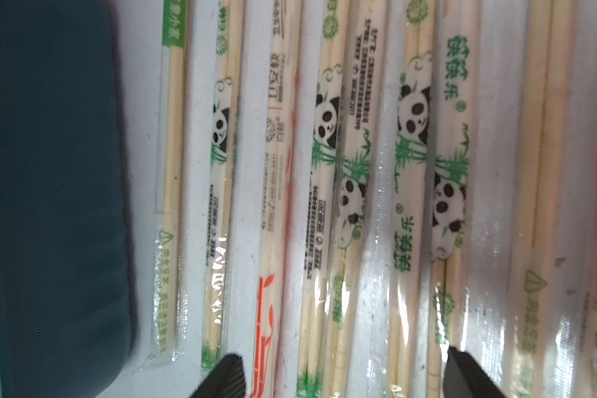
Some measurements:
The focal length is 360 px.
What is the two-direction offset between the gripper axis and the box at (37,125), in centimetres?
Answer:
Shift 12.8cm left and 3.8cm up.
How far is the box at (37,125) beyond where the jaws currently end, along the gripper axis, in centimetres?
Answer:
Something like 7.3cm.
